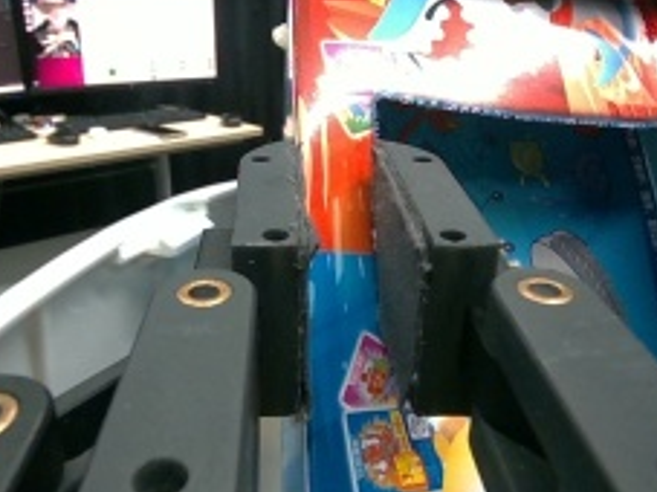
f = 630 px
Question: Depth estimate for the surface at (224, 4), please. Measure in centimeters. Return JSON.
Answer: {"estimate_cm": 236.6}

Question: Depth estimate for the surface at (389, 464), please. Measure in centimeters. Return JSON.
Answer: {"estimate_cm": 9.4}

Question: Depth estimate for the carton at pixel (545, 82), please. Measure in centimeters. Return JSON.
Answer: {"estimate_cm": 14.7}

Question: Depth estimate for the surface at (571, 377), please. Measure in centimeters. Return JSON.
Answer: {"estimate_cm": 6.2}

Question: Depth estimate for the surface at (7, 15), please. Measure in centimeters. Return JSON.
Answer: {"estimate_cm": 173.7}

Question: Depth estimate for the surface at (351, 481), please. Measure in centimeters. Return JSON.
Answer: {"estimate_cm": 9.2}

